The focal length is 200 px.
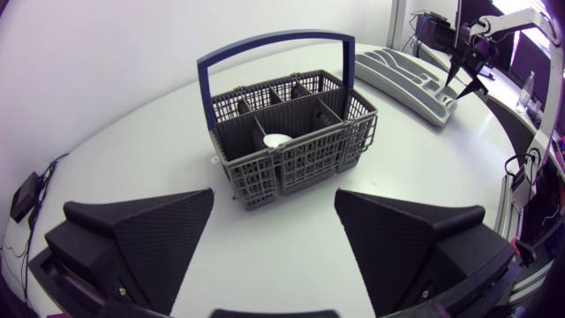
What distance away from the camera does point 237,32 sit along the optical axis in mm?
608

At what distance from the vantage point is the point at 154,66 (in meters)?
0.515

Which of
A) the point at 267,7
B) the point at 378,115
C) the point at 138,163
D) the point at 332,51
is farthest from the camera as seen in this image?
the point at 332,51

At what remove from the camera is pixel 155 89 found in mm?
560

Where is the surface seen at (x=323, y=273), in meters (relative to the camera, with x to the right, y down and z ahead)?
(0.064, 0.167, 0.214)

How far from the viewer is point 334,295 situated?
0.190 m

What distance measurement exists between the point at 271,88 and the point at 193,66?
42.2 cm

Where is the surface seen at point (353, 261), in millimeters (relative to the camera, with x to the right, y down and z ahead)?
(106, 157, 220)

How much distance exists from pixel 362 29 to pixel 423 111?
2.673 ft

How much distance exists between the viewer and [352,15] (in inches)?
33.19

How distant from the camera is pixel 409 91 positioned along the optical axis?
475mm

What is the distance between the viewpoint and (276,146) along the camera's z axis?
22.3 centimetres

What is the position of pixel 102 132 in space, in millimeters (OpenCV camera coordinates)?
(-559, -39, 475)

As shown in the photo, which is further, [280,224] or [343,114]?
[343,114]

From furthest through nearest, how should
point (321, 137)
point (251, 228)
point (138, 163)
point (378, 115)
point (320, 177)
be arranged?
point (378, 115)
point (138, 163)
point (320, 177)
point (251, 228)
point (321, 137)

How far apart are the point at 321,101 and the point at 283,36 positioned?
122mm

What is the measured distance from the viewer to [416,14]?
972mm

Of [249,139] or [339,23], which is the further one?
[339,23]

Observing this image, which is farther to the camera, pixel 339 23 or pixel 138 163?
pixel 339 23

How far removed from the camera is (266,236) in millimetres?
259

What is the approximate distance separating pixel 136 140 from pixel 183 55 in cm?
30.8

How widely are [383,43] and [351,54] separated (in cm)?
127.4

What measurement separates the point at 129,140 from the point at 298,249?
0.480 metres
